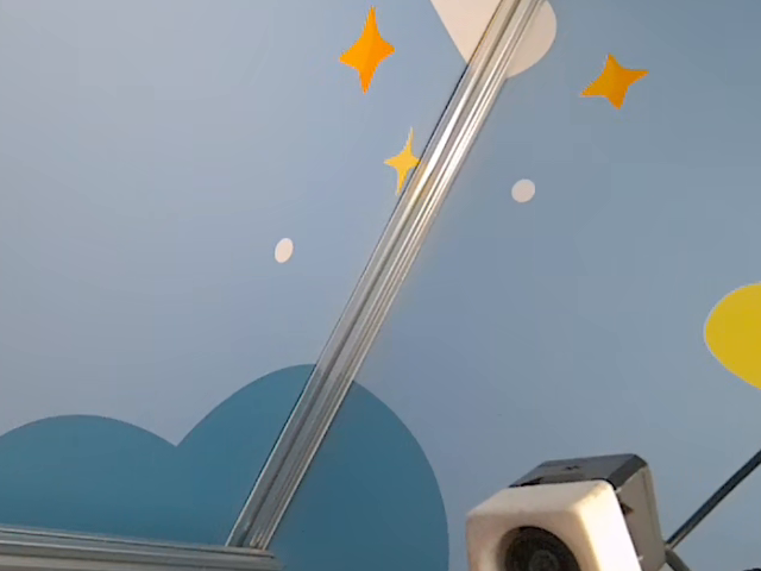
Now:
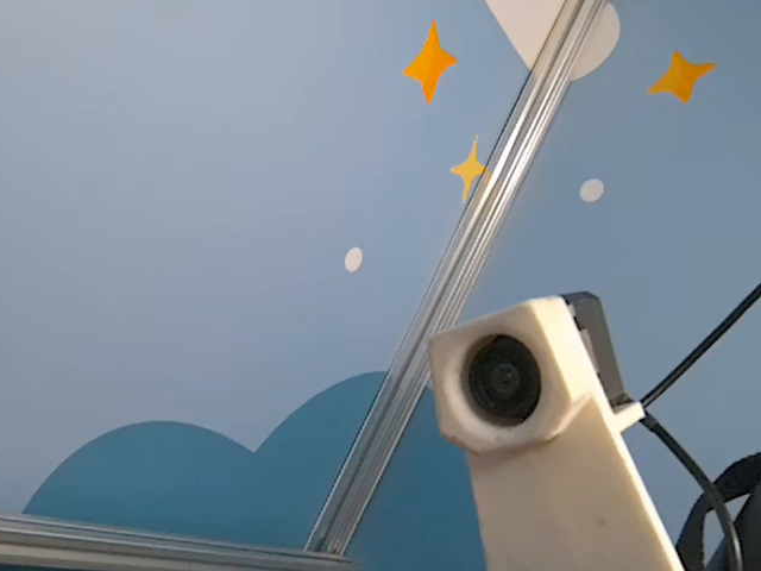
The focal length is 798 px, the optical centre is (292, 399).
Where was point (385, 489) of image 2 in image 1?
[310, 484]
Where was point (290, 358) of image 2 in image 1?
[216, 351]
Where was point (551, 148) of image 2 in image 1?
[484, 144]
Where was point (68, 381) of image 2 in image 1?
out of view
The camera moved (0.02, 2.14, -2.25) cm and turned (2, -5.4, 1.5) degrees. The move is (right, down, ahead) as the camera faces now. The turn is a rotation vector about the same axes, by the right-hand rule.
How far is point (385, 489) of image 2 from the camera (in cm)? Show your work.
In image 1: (310, 484)
Lens distortion: small
Corrected for the turn = (310, 484) rotated by (-2, 5.4, -1.5) degrees = (388, 511)
Disparity in y = 511 − 489 = 22 px
Pixels from centre = 511 − 399 = 112 px
Depth = (focal length × move down − pixels from centre × move ahead) ÷ disparity = (798 × 2.14 − 112 × (-2.25)) ÷ 22 = (1707.72 − (-252)) ÷ 22 = 1959.72 ÷ 22 = 89.1 cm
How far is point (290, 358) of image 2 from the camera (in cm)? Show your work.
In image 1: (216, 351)
Lens distortion: small
Corrected for the turn = (216, 351) rotated by (-2, 5.4, -1.5) degrees = (291, 380)
Disparity in y = 380 − 358 = 22 px
Pixels from centre = 380 − 399 = -19 px
Depth = (focal length × move down − pixels from centre × move ahead) ÷ disparity = (798 × 2.14 − (-19) × (-2.25)) ÷ 22 = (1707.72 − 42.75) ÷ 22 = 1664.97 ÷ 22 = 75.7 cm
